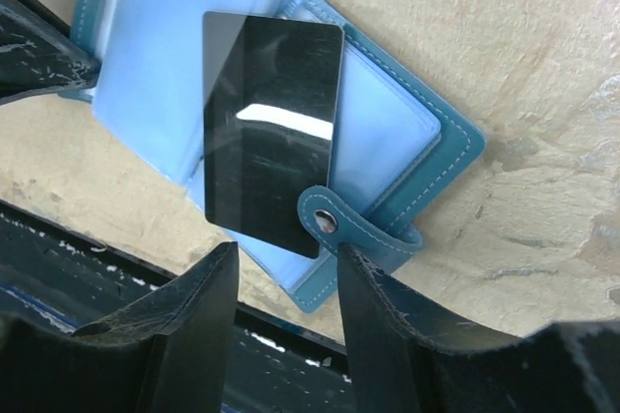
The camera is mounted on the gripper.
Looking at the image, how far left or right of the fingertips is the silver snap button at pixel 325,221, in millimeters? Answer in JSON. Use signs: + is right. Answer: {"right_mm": 14}
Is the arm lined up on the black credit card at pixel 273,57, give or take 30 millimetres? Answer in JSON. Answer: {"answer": false}
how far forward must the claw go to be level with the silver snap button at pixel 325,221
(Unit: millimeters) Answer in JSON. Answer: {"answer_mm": 12}
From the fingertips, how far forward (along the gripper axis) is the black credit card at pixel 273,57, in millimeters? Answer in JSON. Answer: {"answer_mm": 46}
